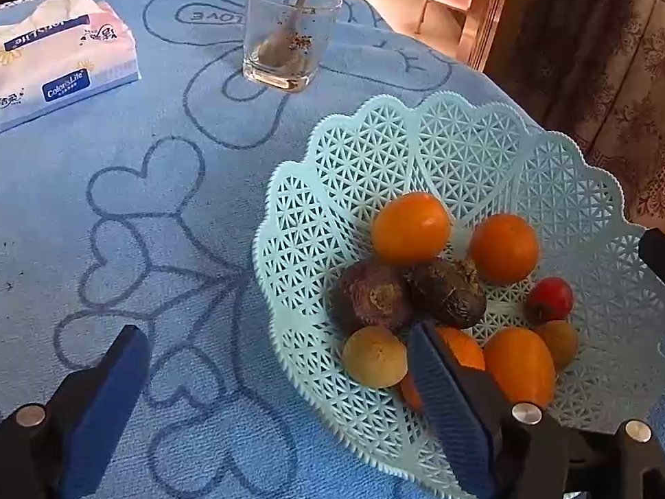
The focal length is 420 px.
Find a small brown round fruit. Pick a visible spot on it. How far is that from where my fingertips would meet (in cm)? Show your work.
Where the fingertips would meet: at (277, 327), depth ≈ 13.1 cm
Small brown round fruit: at (375, 357), depth ≈ 15.7 cm
Ahead = object depth − fingertip depth = 15.7 − 13.1 = 2.6 cm
Right of the fingertips ≈ 3.9 cm
Down from the fingertips ≈ 2.1 cm
Straight-line distance = √(ahead² + right² + down²) = √(2.6² + 3.9² + 2.1²) = 5.1 cm
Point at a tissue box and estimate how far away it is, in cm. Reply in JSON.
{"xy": [43, 69], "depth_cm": 26.1}
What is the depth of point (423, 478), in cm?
11.5
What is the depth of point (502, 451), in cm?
6.4
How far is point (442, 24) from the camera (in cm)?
267.7
